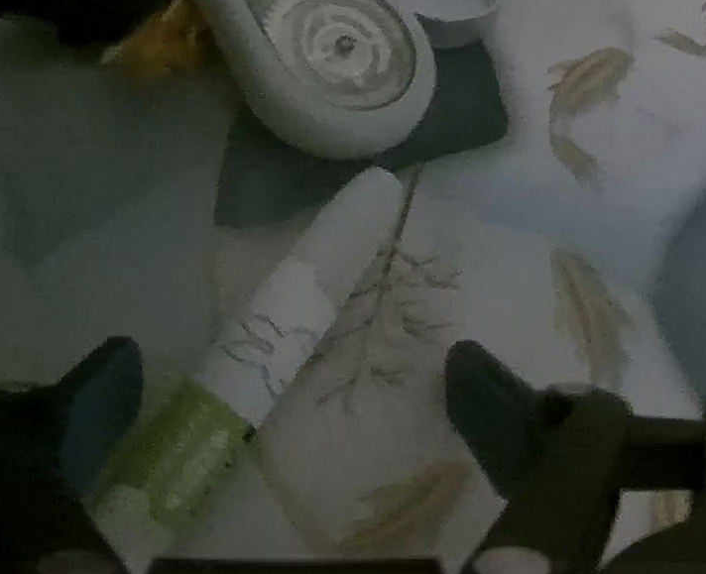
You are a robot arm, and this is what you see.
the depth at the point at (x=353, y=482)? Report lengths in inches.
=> ~6.4 in
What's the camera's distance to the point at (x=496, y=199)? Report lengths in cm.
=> ~19.0 cm
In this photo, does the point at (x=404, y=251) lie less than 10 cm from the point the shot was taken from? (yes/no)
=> no
